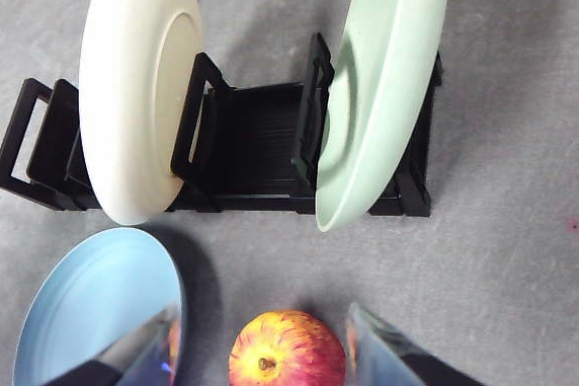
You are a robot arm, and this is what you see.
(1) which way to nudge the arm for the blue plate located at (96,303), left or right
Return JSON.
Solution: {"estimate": "left"}
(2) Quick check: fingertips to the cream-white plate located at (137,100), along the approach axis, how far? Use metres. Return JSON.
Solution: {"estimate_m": 0.162}
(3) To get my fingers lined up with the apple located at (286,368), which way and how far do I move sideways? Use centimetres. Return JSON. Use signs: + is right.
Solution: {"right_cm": 1.3}
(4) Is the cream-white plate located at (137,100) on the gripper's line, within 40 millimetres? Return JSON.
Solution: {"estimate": false}
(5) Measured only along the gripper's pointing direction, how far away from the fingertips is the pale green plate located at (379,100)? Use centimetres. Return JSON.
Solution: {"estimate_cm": 7.6}
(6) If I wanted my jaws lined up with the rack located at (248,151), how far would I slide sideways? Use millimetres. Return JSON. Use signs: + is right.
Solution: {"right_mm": -14}
